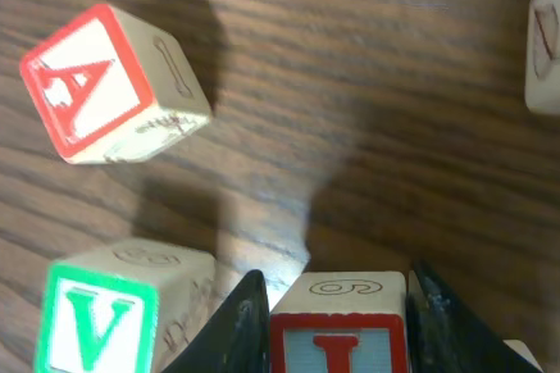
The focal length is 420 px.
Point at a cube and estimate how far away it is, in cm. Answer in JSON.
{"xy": [108, 76], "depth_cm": 9.7}
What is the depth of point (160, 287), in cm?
9.7
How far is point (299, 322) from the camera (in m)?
0.08
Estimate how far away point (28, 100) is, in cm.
13.7
